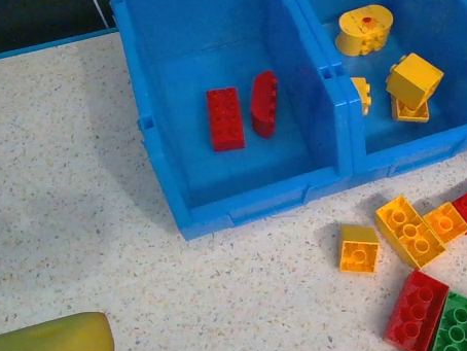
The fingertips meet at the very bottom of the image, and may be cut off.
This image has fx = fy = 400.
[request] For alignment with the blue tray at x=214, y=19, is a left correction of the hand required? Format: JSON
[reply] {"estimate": true}
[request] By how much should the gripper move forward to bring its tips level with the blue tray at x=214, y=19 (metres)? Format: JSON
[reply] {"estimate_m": 0.393}
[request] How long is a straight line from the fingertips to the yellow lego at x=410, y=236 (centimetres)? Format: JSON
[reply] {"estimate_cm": 29.1}
